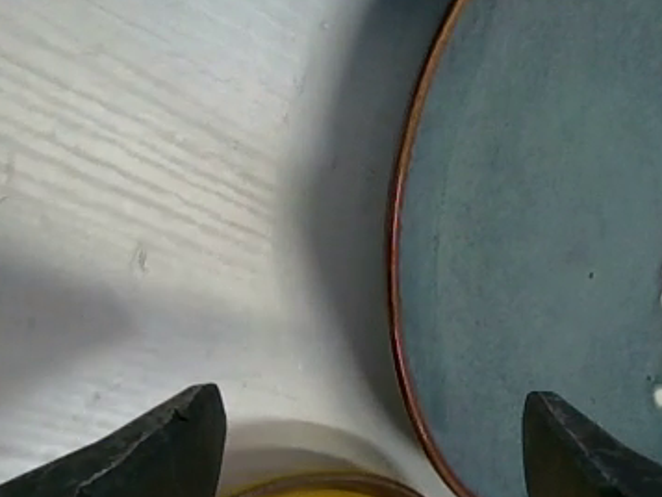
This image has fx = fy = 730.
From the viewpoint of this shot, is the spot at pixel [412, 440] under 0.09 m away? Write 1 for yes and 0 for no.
0

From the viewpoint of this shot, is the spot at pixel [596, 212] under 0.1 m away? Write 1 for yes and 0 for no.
0

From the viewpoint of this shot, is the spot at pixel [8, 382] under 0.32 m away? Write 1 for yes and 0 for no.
1

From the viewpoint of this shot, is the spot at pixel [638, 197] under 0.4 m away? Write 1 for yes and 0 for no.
1

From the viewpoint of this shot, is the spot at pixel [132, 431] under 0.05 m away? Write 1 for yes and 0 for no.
0

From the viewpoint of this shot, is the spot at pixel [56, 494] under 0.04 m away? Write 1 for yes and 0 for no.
0

